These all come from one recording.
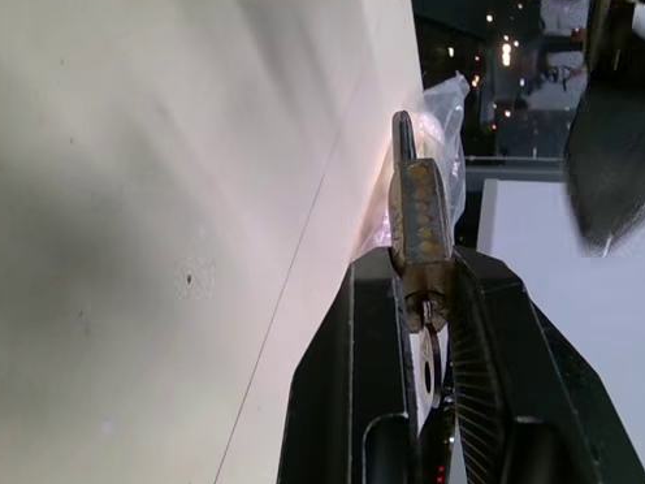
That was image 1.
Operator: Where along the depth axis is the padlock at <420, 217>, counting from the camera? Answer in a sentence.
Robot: In camera coordinates, the padlock at <420, 217> has a depth of 9.7 cm.
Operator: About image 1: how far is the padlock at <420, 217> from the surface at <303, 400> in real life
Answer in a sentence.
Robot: From the surface at <303, 400> to the padlock at <420, 217> it is 4.6 cm.
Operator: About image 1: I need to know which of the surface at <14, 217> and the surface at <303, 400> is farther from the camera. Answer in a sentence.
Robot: Comparing the surface at <14, 217> with the surface at <303, 400>, the object at greater depth is the surface at <14, 217>.
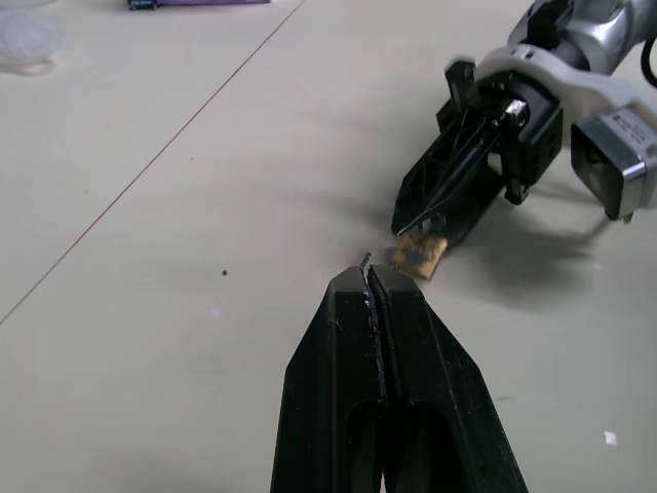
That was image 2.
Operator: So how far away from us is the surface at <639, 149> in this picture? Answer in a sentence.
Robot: Seen from the camera, the surface at <639, 149> lies at a depth of 16.4 cm.
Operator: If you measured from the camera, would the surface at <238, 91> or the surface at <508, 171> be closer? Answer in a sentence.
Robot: For the surface at <238, 91> versus the surface at <508, 171>, closer to the camera is the surface at <508, 171>.
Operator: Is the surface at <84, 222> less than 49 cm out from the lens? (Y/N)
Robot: Y
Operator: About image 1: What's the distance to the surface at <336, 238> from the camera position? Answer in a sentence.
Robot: The picture puts the surface at <336, 238> at a depth of 38.9 cm.
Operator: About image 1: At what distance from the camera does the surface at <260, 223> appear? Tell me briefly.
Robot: The surface at <260, 223> sits 27.2 cm from the camera.
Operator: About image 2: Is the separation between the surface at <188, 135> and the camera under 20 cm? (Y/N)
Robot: N
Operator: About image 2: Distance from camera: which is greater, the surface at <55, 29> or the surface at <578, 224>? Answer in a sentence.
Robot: Between the surface at <55, 29> and the surface at <578, 224>, the one lying at greater depth is the surface at <55, 29>.
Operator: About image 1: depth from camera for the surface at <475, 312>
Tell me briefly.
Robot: The surface at <475, 312> is at a depth of 7.2 cm.
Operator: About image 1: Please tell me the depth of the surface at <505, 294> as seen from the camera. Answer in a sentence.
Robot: The z-distance from the camera to the surface at <505, 294> is 7.3 cm.
